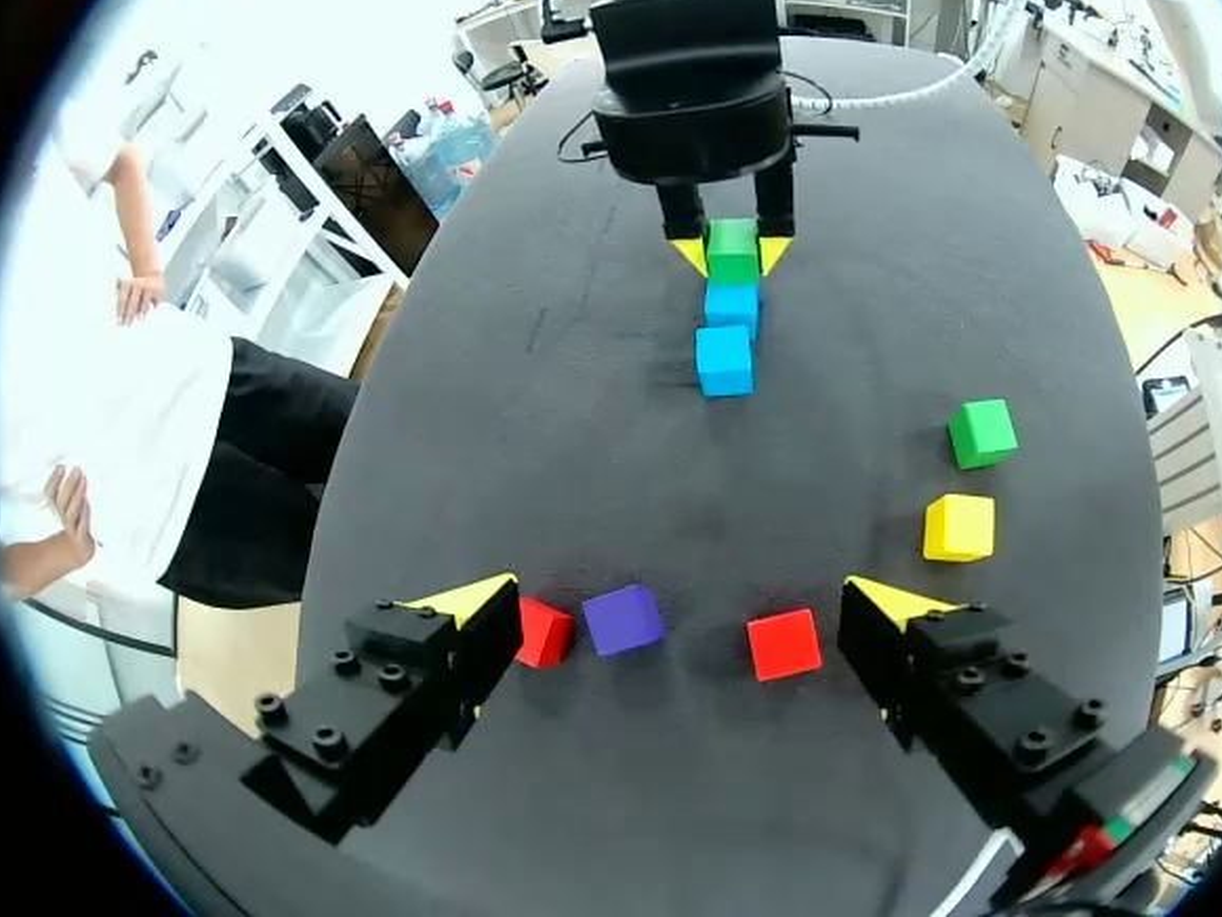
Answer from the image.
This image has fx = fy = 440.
Does the yellow cube @ column 960, row 522 have to move left or right to be centred horizontally in the picture? Answer: left
The blue cube @ column 722, row 348 needs to end up where the yellow cube @ column 960, row 522 is; how far left/right, up/down and forward/back should it go by the camera's axes? Give it in centimeters. Count right and down and forward as positive. Answer: 11.6, 9.3, -6.3
Moving the purple cube @ column 623, row 617 horizontally to reach the yellow cube @ column 960, row 522: right or left? Answer: right
Tell me the move, in the camera's own directions (left/right, up/down, forward/back), that brings the red cube @ column 781, row 638 to where the green cube @ column 730, row 253 is. Give it in centimeters. Count right and down and forward as positive. Answer: -1.7, -19.7, 5.7
To get to the purple cube @ column 623, row 617, does the green cube @ column 730, row 253 need to travel up or down in the frame? Answer: down
